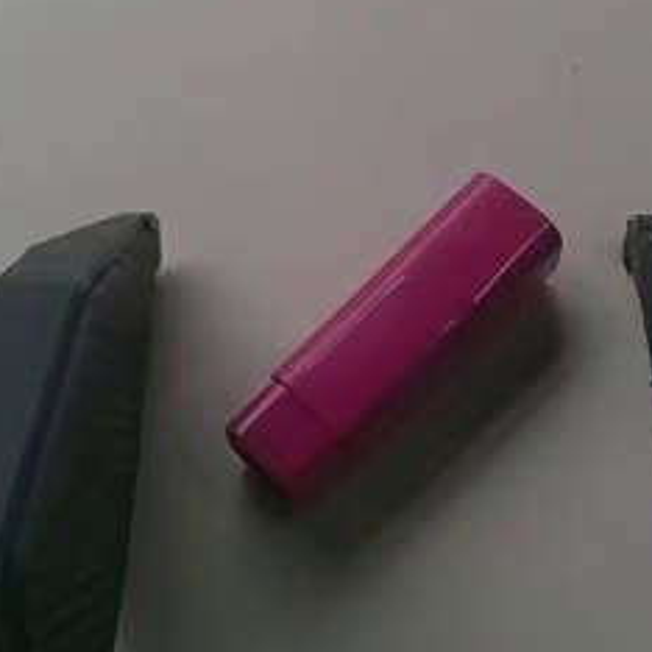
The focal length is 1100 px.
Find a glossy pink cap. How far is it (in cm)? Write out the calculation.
Pixel: (455, 277)
Opposite edges: (258, 473), (530, 206)
Size in the image = √((530 - 258)² + (473 - 206)²) = 381 px
True size ≈ 3.2 cm
Distance from the camera = focal length · true size / size in the image = 1100 · 3.2 / 381 = 9.2 cm
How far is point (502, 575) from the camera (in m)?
0.09
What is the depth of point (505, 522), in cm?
9.4
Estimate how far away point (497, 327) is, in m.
0.10
